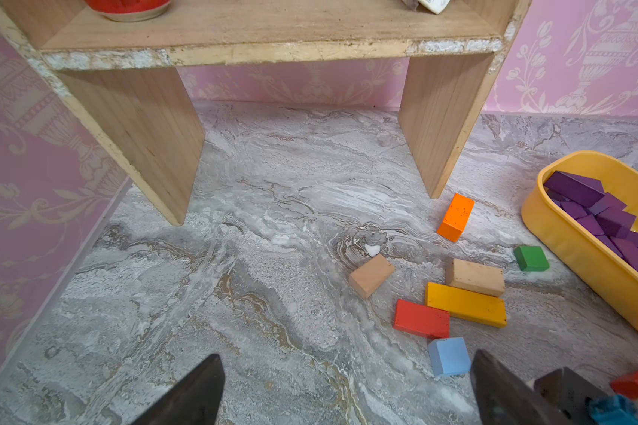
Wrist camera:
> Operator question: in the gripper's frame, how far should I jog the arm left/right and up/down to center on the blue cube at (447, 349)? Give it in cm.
The alignment correction needed for the blue cube at (447, 349) in gripper coordinates is 10.0 cm to the right and 13.7 cm down.
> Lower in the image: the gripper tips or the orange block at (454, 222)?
In the image, the gripper tips appear lower than the orange block at (454, 222).
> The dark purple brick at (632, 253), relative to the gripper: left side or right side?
It's right for the dark purple brick at (632, 253).
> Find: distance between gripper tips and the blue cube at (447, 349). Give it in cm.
About 20.2 cm.
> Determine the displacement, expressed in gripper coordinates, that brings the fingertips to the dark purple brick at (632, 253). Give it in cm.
Move 35.8 cm to the right, 9.1 cm down and 20.3 cm forward.
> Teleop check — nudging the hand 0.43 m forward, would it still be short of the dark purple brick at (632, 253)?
No
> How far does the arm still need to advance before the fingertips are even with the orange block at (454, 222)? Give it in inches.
It's 9.6 in.
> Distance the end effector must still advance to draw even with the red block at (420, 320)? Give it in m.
0.144 m forward.
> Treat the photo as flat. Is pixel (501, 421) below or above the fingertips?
In the photo, pixel (501, 421) is below the fingertips.
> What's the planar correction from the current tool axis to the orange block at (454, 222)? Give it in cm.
To center the orange block at (454, 222) on the tool axis, the gripper moves 14.5 cm to the right and 6.9 cm down.
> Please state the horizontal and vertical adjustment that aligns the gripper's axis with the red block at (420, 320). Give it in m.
In the gripper frame, pointing the fingers straight at the red block at (420, 320) calls for a shift of 0.081 m to the right and 0.135 m down.
